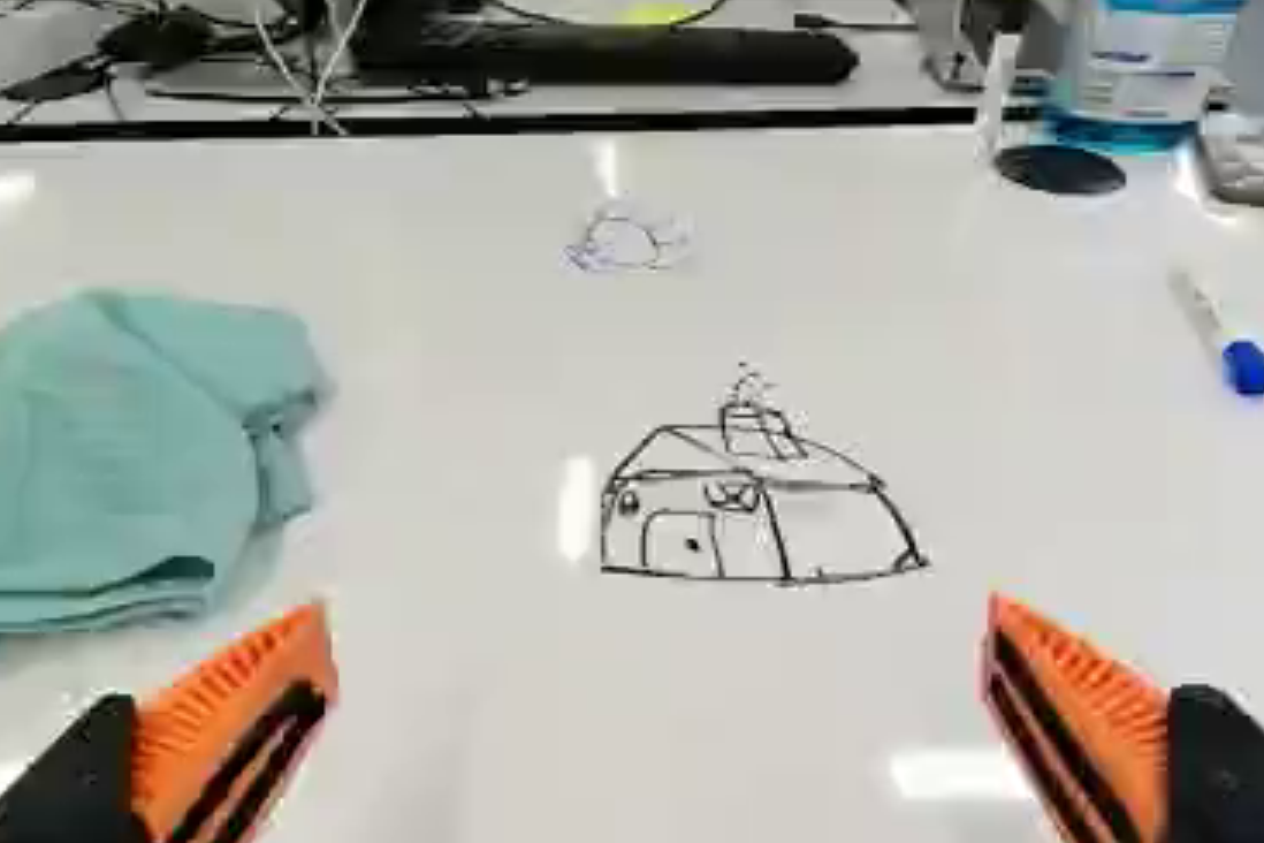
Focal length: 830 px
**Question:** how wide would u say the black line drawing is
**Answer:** 0.114 m

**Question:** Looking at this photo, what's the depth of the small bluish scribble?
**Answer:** 0.521 m

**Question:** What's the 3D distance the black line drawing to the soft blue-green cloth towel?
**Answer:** 0.256 m

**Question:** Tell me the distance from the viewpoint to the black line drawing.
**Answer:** 0.337 m

